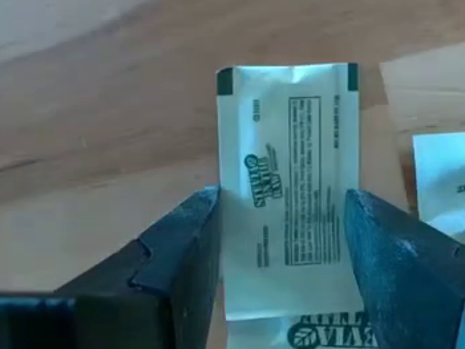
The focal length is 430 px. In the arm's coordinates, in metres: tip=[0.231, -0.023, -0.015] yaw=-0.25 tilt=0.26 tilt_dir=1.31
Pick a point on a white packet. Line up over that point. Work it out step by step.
White packet: pixel (287, 105)
Where the gripper would land: (289, 211)
Offset right in the picture ≈ -0.001 m
Offset up in the picture ≈ 0.027 m
Picture right, in the arm's axes = (cos(yaw), sin(yaw)) = (cos(-0.25), sin(-0.25)) = (0.969, -0.247)
Picture up, in the arm's axes = (-sin(yaw), cos(yaw)) = (0.247, 0.969)
Move = offset right × picture right + offset up × picture up = -0.001 × (0.969, -0.247) + 0.027 × (0.247, 0.969) = (0.006, 0.026) m
Goal = tip + move = (0.231, -0.023) + (0.006, 0.026) = (0.237, 0.003) m
Distance to move = √(0.006² + 0.026²) = 0.027 m
Lined up already (within 0.02 m)? 0.027 ≥ 0.02, so no
